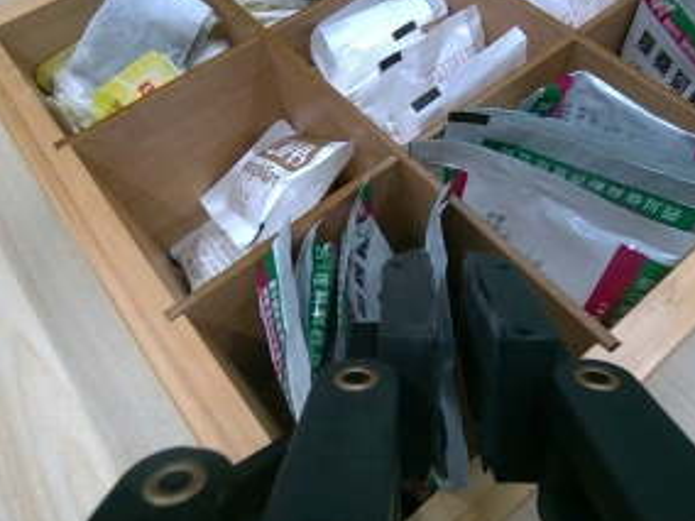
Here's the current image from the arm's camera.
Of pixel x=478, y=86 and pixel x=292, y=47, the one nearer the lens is pixel x=478, y=86.
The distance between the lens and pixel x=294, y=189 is 16.0 centimetres.
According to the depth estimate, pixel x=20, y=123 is 16.6 centimetres from the camera.
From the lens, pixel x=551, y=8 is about 18.6 centimetres away.
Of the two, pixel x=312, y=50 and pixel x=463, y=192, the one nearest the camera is pixel x=463, y=192.
